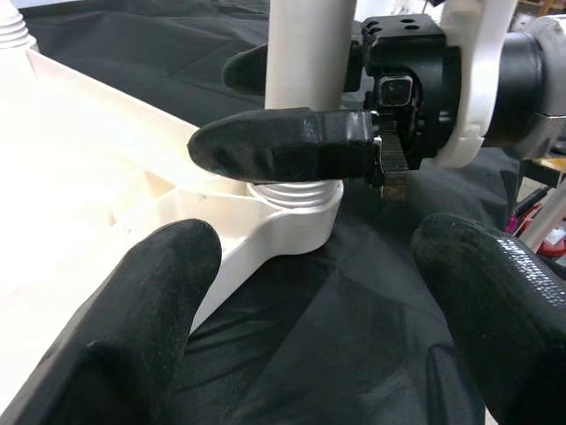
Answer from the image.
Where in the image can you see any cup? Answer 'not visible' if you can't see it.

not visible

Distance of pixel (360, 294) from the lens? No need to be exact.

19 centimetres

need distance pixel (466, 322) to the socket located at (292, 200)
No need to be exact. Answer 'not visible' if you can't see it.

11 centimetres

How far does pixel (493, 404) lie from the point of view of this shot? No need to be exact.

7 centimetres

